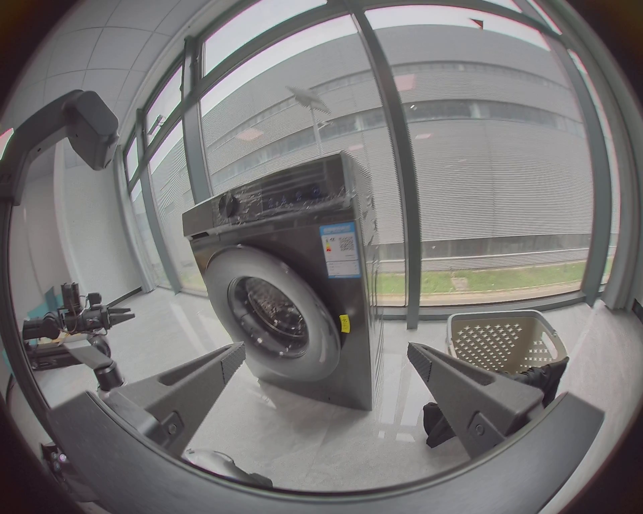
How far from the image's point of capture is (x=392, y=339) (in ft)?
2.813

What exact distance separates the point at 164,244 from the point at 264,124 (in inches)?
85.37

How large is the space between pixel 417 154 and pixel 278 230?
80.5 cm

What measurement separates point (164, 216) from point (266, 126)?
1.844 m

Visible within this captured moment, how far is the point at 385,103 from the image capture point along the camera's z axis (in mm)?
585

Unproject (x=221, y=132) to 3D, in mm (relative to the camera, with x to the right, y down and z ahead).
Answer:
(-779, -969, 1059)

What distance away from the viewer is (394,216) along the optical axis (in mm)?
851

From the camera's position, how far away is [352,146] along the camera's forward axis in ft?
2.649

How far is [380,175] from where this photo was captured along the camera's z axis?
80.8 cm

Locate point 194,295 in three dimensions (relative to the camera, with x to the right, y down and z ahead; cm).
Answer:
(-168.4, 51.7, 196.4)

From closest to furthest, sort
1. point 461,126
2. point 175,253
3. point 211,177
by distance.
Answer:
point 461,126 → point 211,177 → point 175,253

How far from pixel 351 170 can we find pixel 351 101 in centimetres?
80.0

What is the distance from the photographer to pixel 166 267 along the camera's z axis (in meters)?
1.940

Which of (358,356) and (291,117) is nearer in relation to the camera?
(358,356)

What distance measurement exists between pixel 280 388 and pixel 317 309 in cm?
63.7

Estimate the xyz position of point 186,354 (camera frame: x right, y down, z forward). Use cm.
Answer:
(-95.6, 69.2, 93.9)

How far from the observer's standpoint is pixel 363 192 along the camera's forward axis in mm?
377

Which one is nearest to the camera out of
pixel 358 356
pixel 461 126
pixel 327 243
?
pixel 327 243

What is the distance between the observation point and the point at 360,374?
0.440 m

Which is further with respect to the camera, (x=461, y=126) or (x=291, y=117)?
(x=291, y=117)

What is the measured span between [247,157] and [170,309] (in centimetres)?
198.5

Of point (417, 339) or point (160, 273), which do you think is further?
point (160, 273)

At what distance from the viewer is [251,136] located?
3.227 ft
